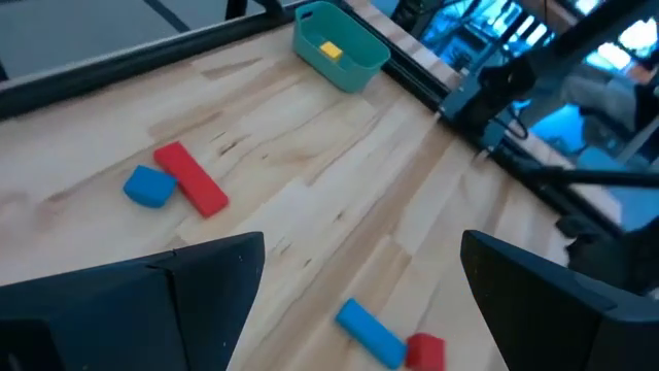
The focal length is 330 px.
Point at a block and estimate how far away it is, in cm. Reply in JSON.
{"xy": [355, 319], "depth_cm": 33.1}
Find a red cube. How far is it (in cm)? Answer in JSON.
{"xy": [419, 343], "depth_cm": 33.3}
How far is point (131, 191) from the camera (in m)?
0.311
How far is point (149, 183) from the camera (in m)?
0.321
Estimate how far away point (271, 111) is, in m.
0.463
